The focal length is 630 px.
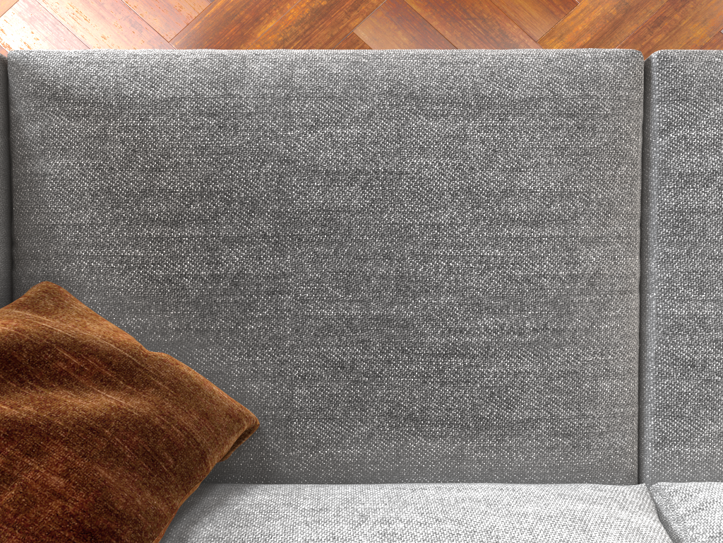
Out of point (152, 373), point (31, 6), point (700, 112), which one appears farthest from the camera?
point (31, 6)

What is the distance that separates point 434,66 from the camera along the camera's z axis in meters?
1.18

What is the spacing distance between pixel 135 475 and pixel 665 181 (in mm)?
1047

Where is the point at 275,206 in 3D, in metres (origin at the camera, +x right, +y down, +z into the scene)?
(-0.16, -0.14, 1.15)

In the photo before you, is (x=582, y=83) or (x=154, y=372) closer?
(x=154, y=372)

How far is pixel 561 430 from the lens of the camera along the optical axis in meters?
1.18

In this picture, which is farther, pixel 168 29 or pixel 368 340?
pixel 168 29

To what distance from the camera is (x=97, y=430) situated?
916 mm

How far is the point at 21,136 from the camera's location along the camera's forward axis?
116cm

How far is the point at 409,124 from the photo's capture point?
116 centimetres

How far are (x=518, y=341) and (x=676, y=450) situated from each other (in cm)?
37

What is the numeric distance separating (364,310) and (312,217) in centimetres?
20

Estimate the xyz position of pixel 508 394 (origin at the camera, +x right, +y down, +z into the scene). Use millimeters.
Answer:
(275, 205, 1171)

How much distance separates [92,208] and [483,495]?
0.87 meters

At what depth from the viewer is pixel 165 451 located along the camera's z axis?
97 cm

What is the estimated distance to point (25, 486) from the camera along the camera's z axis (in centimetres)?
84

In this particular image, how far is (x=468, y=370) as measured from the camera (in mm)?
1169

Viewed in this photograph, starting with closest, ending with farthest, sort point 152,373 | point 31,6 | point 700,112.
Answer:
point 152,373 → point 700,112 → point 31,6

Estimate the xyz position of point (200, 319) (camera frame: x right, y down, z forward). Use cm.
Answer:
(-30, 6, 116)

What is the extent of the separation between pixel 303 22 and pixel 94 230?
2.47ft

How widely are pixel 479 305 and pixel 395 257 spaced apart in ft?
0.59

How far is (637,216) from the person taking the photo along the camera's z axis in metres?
1.19

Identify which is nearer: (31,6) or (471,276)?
(471,276)
